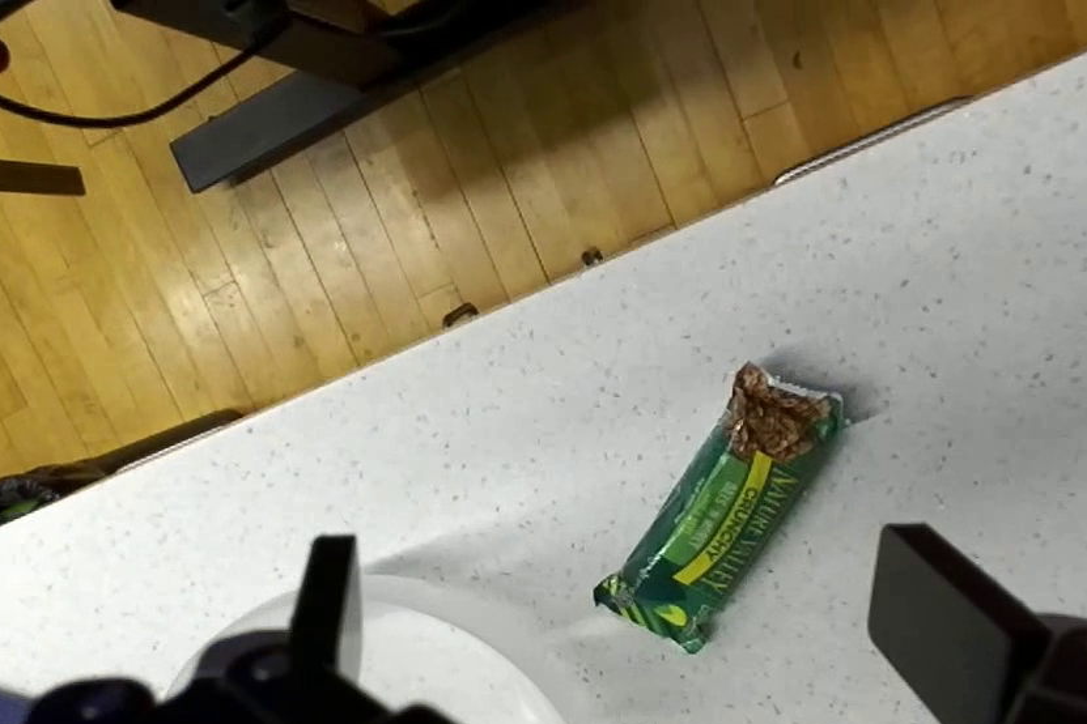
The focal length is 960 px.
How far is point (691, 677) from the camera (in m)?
0.46
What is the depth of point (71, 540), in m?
0.51
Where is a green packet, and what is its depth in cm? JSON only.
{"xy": [763, 455], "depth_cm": 40.2}
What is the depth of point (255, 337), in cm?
150.2
